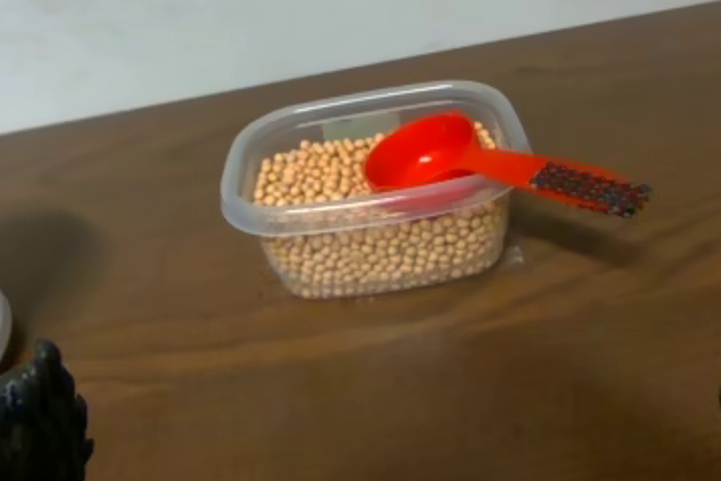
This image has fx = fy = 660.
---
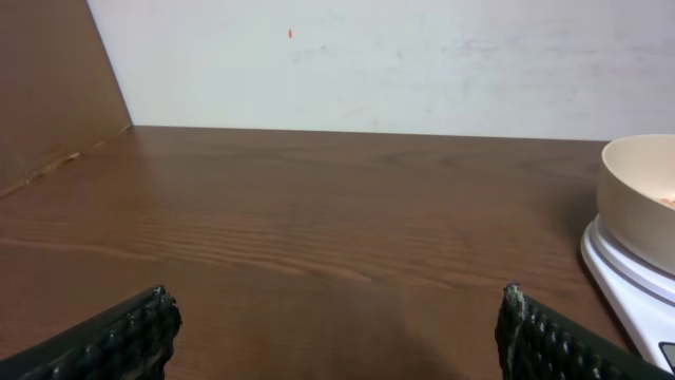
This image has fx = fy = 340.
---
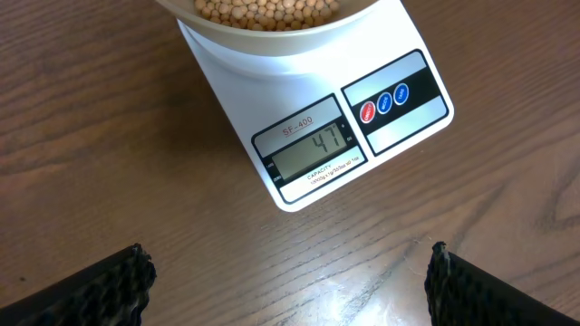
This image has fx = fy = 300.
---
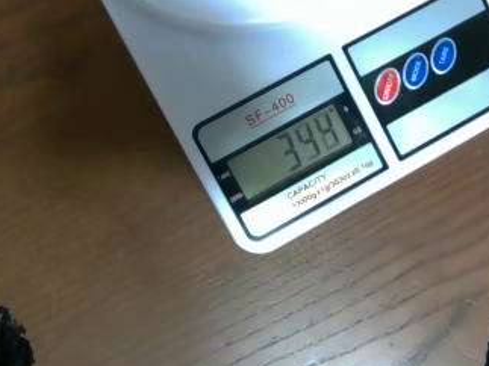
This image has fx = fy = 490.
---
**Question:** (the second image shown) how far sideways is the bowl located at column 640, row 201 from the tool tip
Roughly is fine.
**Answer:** Something like 22 cm to the right.

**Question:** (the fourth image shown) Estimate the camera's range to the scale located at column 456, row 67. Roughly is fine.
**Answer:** 22 cm.

